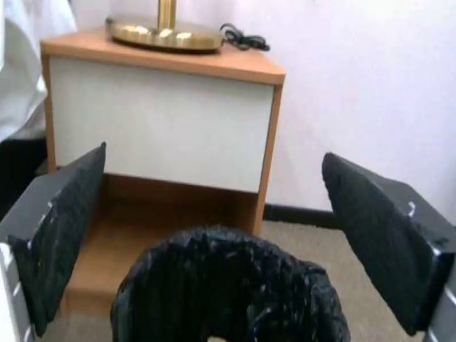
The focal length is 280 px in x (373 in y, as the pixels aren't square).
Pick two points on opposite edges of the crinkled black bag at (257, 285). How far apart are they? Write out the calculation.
True size ~ 25.6 cm
Edge pixels: (121, 284), (331, 286)
Apparent size = sqrt((331 - 121)**2 + (286 - 284)**2) = 210 px
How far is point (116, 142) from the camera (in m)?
0.47
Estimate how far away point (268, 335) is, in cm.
39.1
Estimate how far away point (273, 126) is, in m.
0.46
